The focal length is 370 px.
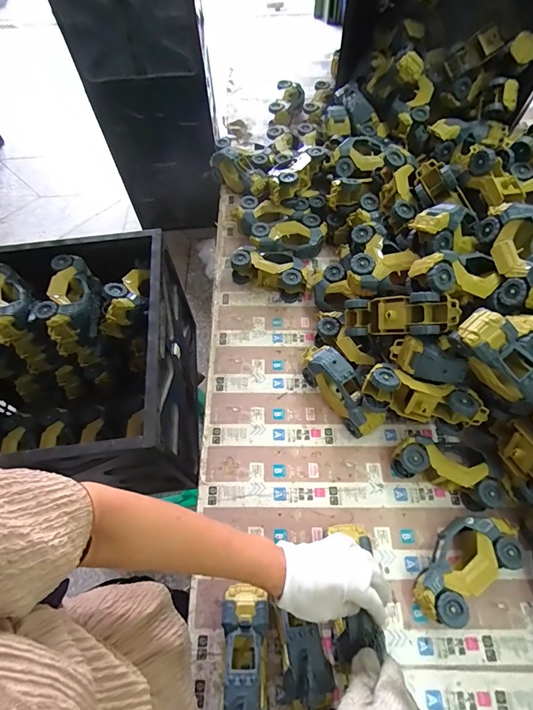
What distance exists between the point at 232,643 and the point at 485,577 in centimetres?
33.1

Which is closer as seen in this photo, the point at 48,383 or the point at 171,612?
the point at 171,612

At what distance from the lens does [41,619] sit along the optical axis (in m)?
0.254

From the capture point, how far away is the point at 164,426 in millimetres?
623

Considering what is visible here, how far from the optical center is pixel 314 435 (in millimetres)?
621

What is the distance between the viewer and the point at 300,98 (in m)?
1.059

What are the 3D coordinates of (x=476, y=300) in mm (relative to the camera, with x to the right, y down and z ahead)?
(313, -81, 555)

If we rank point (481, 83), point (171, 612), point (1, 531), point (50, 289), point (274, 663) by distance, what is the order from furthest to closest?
point (481, 83)
point (50, 289)
point (274, 663)
point (171, 612)
point (1, 531)

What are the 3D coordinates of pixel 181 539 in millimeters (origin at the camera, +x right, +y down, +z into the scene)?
(-84, 182, 366)

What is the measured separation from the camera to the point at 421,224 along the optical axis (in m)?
0.573

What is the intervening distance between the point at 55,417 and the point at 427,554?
2.482 feet

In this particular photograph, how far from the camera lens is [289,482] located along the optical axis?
1.919 feet

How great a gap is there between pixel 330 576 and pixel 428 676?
232 mm

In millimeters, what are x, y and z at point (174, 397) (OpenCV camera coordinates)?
(-168, 77, 679)

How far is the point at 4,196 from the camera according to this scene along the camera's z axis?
223.2cm

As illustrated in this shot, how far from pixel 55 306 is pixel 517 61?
97.4 centimetres

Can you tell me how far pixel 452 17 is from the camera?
2.547ft

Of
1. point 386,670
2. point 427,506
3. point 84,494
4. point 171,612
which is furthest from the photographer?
point 427,506

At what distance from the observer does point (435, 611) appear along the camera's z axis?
0.467 m

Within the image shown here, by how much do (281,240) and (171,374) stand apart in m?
0.361

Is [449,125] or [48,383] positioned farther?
[48,383]

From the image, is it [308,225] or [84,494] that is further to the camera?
[308,225]

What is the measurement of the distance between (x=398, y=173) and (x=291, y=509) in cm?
61.5
